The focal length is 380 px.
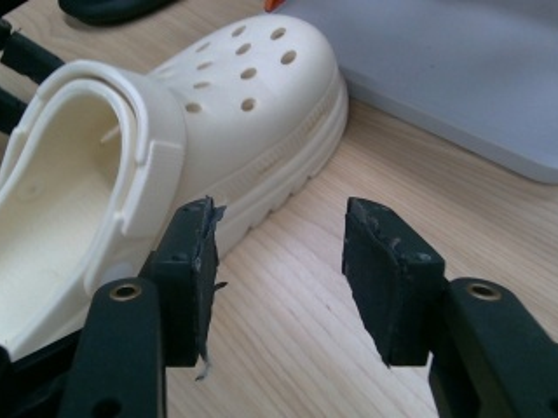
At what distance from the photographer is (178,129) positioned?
0.464 ft

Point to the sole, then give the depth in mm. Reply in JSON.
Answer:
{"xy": [170, 175], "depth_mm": 140}

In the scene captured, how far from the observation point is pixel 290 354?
17.7 cm

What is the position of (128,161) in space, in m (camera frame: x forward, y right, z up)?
(0.131, -0.054, 0.017)

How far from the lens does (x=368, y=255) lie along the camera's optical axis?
0.089 metres

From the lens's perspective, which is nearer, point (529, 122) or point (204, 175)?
point (204, 175)

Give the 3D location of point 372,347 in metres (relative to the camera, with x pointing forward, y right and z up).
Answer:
(0.175, 0.042, -0.063)

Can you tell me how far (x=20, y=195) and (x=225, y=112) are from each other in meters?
0.111

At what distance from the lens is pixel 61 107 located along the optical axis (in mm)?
157

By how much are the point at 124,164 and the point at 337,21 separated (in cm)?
22.2

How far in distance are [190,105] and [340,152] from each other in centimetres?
10.5

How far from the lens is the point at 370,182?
22.1 cm

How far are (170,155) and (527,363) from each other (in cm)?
11.8

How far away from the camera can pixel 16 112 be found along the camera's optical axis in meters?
0.201

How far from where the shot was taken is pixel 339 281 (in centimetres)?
19.3

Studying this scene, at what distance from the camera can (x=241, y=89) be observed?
0.176m

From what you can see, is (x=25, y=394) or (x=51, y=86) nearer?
(x=25, y=394)

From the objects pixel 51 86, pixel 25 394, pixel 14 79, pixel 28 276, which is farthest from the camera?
pixel 14 79
